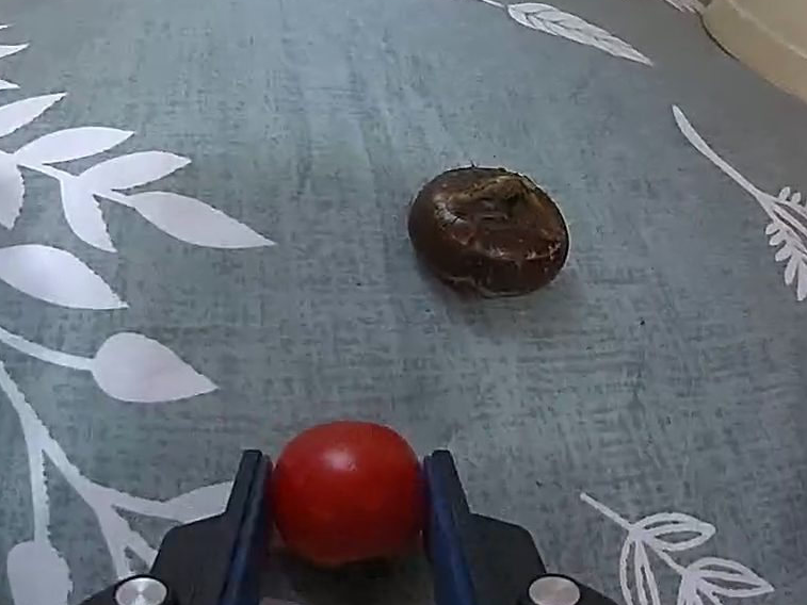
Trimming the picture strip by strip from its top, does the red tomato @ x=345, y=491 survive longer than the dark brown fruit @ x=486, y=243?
Yes.
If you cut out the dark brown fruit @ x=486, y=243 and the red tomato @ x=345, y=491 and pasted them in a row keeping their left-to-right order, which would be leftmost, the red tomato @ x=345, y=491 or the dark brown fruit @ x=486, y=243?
The red tomato.
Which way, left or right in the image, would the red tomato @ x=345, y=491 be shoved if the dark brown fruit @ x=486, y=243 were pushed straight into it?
Left.
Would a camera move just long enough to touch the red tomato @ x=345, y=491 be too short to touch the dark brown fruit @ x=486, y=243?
Yes.
